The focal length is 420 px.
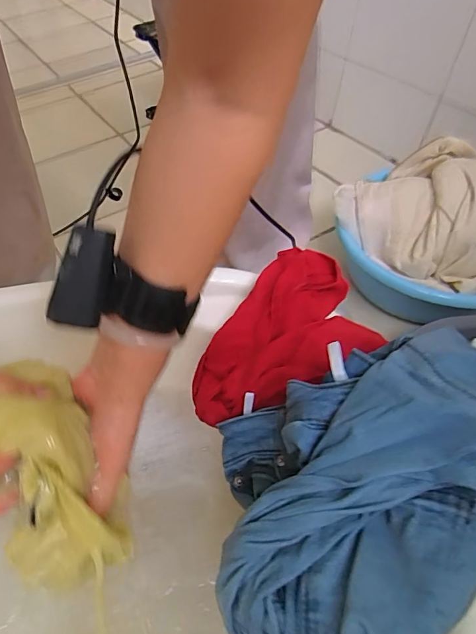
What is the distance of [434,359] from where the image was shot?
0.901 feet

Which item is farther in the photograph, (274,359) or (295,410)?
(274,359)

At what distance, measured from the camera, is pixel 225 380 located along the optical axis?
40.7 cm

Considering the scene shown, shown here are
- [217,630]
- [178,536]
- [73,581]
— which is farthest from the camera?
[178,536]

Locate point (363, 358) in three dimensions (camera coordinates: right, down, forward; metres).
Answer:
(0.084, 0.029, 0.299)

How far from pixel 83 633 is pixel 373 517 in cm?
31.1

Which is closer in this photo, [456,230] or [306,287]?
[306,287]

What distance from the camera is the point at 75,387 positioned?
31.8 centimetres

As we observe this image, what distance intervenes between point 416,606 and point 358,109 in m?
1.024

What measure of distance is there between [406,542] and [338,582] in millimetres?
43

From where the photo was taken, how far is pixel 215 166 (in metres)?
0.251

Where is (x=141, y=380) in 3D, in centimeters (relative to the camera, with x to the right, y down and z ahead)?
(-7.3, 4.8, 30.7)

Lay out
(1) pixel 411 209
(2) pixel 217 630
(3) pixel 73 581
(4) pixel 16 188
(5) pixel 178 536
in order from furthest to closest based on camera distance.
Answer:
1. (1) pixel 411 209
2. (4) pixel 16 188
3. (5) pixel 178 536
4. (2) pixel 217 630
5. (3) pixel 73 581

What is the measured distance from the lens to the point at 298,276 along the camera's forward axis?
402 millimetres

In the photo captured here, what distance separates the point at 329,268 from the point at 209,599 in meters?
0.339

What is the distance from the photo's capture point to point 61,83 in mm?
1289

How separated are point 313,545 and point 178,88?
277mm

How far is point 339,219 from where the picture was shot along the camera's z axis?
67.6 cm

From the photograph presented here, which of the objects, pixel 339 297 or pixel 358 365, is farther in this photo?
pixel 339 297

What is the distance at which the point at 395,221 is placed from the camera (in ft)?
2.075

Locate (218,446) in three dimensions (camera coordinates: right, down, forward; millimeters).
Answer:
(-25, 149, 478)

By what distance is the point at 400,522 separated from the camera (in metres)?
0.245

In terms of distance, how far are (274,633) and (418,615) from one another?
0.245ft
